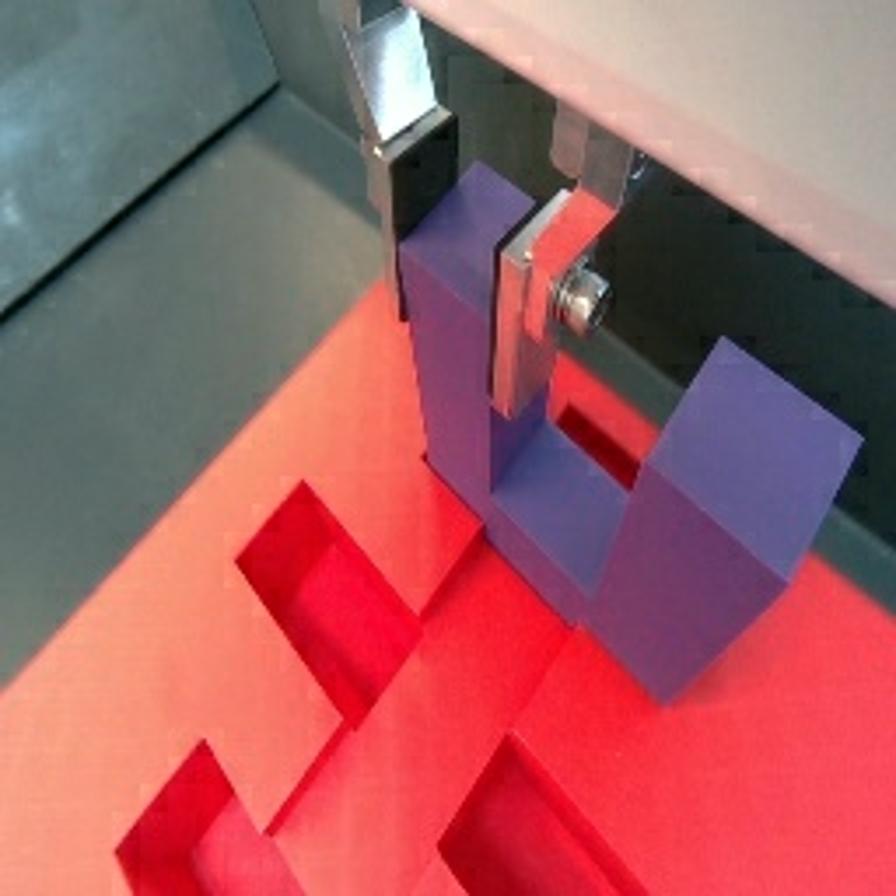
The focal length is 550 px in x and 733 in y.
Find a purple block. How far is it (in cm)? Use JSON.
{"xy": [743, 474], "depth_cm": 10.5}
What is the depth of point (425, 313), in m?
0.14
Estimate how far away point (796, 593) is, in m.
0.17
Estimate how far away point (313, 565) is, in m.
0.24
